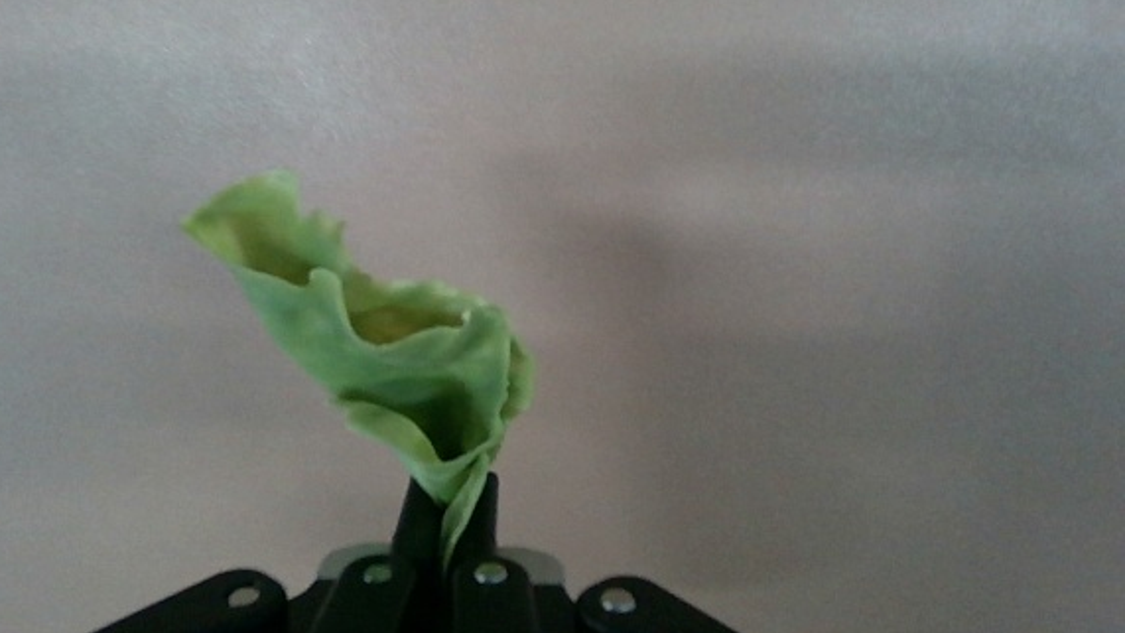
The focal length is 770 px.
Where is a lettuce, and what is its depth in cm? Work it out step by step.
Pixel: (383, 355)
Opposite edges: (268, 173), (492, 461)
Span in pixels = sqrt((492 - 268)^2 + (461 - 173)^2) = 365 px
Physical span ≈ 6.2 cm
Depth = focal length * physical span / span in pixels = 770 * 6.2 / 365 = 13.1 cm
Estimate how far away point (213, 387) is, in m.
0.263
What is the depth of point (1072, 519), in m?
0.247
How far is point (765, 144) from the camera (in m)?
0.230
